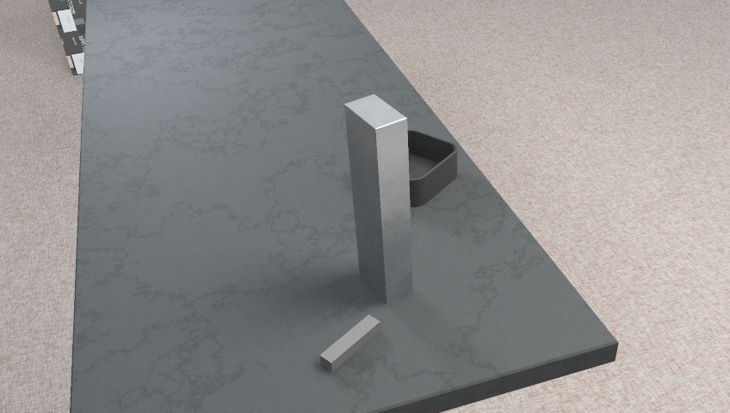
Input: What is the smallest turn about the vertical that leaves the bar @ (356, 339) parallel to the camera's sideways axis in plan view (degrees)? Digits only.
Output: 47
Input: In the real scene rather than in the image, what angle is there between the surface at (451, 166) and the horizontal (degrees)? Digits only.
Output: 90
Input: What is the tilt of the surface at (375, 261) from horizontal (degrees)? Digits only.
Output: 90
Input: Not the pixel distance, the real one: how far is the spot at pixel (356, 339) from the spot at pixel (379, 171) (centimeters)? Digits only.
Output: 16.9
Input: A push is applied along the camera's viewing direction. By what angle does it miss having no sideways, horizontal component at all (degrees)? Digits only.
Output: 54
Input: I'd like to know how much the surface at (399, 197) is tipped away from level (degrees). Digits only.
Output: 90
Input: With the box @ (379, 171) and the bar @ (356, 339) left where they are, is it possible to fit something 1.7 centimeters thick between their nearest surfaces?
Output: yes
